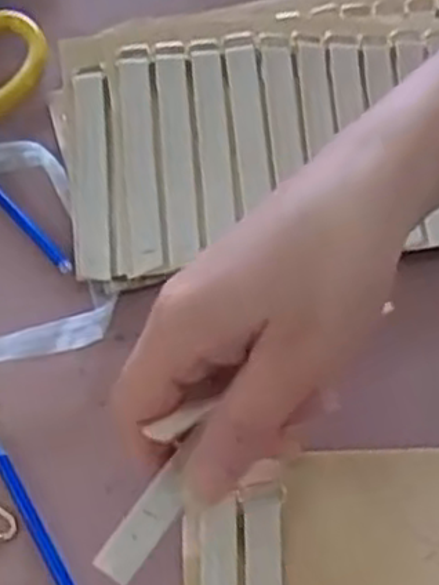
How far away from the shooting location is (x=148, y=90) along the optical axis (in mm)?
415

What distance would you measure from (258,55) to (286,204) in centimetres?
13.8

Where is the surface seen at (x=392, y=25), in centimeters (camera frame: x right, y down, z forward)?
(8.0, -12.2, 42.7)

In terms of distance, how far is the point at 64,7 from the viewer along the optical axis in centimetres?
52.3

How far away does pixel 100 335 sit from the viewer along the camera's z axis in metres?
0.38

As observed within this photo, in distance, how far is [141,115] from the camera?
412 millimetres

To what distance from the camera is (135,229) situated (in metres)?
0.39

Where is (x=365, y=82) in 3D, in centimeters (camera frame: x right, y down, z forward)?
(6.7, -9.5, 42.2)

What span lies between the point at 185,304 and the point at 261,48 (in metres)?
0.17

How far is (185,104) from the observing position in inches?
16.26

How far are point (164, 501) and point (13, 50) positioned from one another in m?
0.27

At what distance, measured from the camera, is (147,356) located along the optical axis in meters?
0.29

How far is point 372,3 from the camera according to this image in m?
0.44

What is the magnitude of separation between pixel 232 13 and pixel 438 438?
0.708 ft

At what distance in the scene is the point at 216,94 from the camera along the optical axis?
0.41 meters

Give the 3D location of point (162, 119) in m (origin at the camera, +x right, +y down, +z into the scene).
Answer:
(-0.025, -0.075, 0.411)
